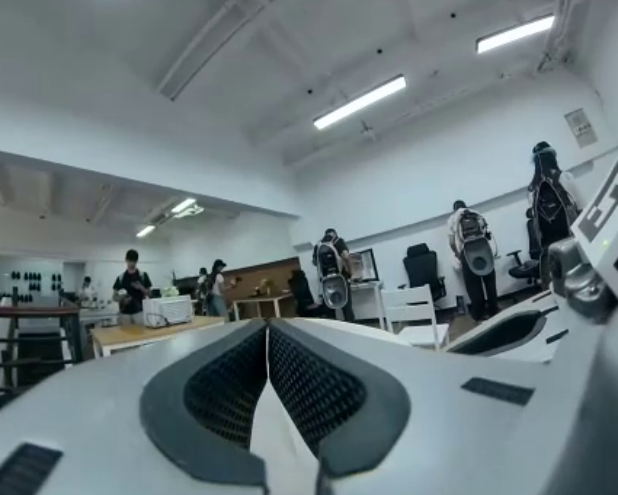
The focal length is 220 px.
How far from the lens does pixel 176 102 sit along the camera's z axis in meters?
1.973

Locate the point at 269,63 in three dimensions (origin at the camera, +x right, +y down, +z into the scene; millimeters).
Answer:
(-371, -2128, 1988)

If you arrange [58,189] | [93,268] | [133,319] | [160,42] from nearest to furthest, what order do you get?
[160,42]
[133,319]
[58,189]
[93,268]

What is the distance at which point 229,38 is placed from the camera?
1434 mm

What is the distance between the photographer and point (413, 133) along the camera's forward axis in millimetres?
3219

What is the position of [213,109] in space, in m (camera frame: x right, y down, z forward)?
(-1.280, -1.903, 2.463)

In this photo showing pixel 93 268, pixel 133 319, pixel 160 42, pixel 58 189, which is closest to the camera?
pixel 160 42

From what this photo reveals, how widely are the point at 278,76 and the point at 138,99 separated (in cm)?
170.1

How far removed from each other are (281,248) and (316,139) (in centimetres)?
232.8

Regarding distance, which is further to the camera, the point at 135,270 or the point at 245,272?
the point at 245,272

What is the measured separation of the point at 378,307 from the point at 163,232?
5234mm

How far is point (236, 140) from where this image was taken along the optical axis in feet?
9.396

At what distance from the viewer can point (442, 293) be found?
9.714 ft

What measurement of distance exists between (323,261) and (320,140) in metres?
2.135

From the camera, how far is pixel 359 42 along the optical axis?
194.3 centimetres

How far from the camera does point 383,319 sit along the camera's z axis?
3.364 m

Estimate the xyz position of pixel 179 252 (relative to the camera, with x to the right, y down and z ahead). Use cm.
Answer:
(-374.5, 24.3, 573.6)

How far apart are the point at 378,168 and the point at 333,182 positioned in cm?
83.2

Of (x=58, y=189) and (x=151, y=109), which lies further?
(x=58, y=189)

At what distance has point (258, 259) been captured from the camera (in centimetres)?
499.0

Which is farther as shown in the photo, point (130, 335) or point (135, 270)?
point (135, 270)

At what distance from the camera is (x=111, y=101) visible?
127.3 cm

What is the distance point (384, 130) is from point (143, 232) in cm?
585.0
